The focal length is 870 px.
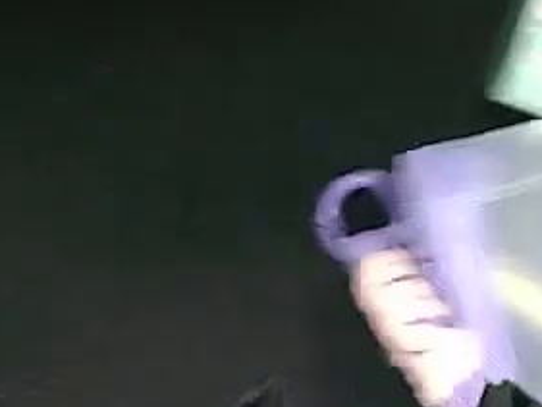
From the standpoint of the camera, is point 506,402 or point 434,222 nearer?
point 506,402

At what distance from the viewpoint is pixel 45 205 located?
0.22 meters

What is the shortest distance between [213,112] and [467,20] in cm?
6.8

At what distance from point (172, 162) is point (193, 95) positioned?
0.02 meters

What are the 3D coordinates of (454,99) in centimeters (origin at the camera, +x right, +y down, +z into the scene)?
(4.7, -2.7, 22.5)

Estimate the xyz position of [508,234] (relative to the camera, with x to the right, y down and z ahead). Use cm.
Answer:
(6.4, 0.8, 23.1)

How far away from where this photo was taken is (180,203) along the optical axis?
225 mm

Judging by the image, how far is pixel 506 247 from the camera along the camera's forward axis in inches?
9.13

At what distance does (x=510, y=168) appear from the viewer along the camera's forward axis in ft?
0.74

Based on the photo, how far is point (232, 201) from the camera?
226 millimetres

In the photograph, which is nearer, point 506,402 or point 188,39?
point 506,402

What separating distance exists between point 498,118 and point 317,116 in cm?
4.7

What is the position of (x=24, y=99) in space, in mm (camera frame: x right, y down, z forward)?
(-59, -24, 220)

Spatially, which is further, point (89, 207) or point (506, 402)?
point (89, 207)

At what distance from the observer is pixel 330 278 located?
231mm

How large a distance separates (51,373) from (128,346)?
0.02m

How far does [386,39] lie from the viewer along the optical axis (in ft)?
0.73

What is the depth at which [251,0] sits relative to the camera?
0.22m

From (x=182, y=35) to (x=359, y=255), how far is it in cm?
6.9

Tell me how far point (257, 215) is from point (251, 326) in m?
0.03

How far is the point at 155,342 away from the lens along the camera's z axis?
0.756 ft
